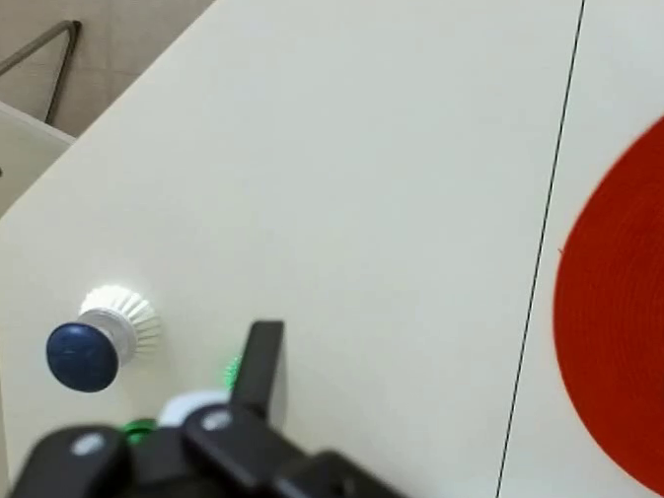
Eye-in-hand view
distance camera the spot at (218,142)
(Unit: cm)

Close to 56.0cm.

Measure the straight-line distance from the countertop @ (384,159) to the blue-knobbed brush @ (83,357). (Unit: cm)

Roughly 27.0cm.

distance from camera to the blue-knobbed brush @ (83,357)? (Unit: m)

Approximately 0.546m.

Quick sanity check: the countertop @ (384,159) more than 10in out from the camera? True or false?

true

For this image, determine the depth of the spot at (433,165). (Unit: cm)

It's 53.3cm away.

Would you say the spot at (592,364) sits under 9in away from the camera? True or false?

false

